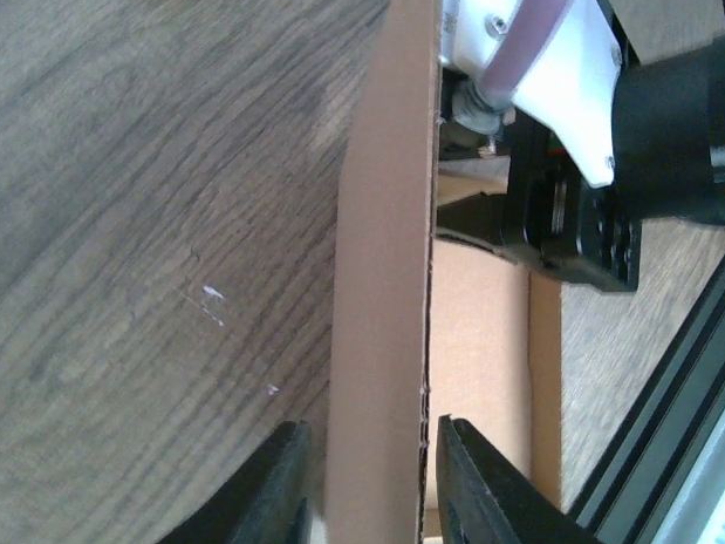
Not the pixel distance, the real one: how far is the surface at (145, 306) from the surface at (173, 251) in m?
=> Approximately 0.033 metres.
The surface at (308, 347) — depth in m?
=> Approximately 0.263 metres.
Which object, the surface at (703, 291) or the surface at (173, 374), has more distance to the camera?
=> The surface at (703, 291).
So how far away from us is the surface at (145, 306) in this picture in m?
=> Approximately 0.247 metres.
